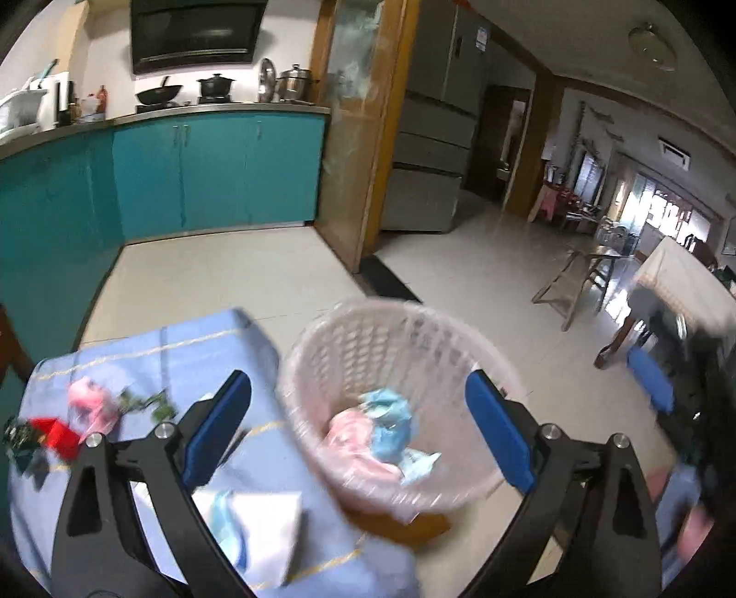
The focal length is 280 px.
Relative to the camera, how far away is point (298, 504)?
0.17 m

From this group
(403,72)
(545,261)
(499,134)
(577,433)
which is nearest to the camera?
(577,433)

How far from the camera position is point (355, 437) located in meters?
0.36

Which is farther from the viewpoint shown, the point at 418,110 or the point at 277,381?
the point at 418,110

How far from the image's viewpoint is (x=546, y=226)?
3525 mm

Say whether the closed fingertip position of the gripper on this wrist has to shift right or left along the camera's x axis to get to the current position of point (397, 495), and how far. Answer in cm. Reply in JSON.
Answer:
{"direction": "right", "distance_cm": 3.3}

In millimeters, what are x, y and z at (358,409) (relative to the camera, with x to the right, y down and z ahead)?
(2, 181, 430)

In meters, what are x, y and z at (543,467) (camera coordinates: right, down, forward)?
(0.051, 0.047, 0.054)

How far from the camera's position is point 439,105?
146.6 centimetres

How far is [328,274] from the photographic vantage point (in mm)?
1377

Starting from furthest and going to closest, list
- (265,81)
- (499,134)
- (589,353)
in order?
1. (499,134)
2. (265,81)
3. (589,353)

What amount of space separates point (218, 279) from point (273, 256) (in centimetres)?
34.5

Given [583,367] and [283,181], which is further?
[283,181]

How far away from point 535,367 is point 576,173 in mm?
4581

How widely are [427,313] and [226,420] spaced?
344mm

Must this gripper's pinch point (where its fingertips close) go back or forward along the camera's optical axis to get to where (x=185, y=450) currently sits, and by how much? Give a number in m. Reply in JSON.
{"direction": "back", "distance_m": 0.070}

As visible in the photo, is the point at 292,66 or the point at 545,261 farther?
the point at 545,261

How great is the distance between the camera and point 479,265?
1.78 meters

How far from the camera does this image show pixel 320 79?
1.50m

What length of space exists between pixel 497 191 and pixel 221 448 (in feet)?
15.49

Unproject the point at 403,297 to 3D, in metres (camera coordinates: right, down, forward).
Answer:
(0.215, 0.003, 1.301)

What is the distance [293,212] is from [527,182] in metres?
3.46

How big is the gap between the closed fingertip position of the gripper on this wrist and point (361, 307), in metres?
0.25

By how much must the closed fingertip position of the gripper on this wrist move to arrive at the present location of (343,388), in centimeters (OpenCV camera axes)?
(-2.1, 11.0, 30.3)

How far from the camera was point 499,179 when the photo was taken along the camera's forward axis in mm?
3764

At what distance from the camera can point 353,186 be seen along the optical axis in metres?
1.29

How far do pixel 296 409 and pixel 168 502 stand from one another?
20.5 centimetres
